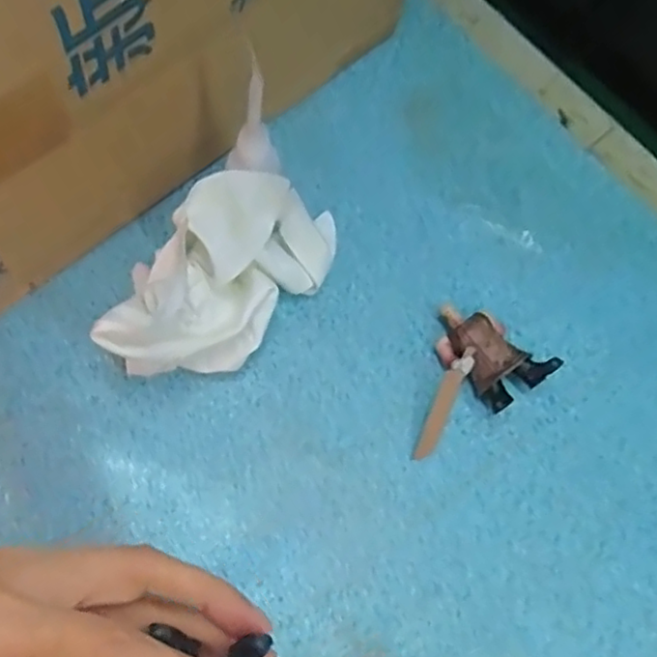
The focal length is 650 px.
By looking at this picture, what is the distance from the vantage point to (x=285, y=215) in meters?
0.34

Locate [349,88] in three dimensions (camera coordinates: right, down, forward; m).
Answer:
(0.007, -0.129, 0.410)

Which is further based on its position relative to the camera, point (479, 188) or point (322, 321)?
point (479, 188)

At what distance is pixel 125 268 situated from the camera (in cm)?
34.6

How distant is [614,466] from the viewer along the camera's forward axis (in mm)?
336

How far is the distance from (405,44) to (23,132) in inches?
9.59

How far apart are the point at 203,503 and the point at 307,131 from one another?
0.708 feet

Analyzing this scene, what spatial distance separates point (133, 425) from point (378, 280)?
150mm

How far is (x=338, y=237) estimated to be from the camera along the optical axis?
0.37 meters

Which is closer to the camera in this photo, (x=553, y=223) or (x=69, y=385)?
(x=69, y=385)

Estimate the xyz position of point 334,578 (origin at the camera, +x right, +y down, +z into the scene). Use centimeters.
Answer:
(0.3, 12.0, 29.7)

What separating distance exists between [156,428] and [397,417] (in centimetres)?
12.1

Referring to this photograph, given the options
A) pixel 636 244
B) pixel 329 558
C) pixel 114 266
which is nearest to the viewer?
pixel 329 558

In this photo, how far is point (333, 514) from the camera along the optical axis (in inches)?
12.19

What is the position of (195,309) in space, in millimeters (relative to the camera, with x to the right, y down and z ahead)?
(-64, -7, 307)

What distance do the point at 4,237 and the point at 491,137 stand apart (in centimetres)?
26.5

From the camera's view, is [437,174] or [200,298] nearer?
[200,298]

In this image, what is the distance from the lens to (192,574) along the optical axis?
0.19 meters

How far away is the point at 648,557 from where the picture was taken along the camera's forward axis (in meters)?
0.32

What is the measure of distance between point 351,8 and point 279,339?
0.557 ft

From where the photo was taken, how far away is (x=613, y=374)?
13.98 inches

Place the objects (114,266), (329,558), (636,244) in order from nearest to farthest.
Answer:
(329,558)
(114,266)
(636,244)

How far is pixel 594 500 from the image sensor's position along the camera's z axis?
1.078ft
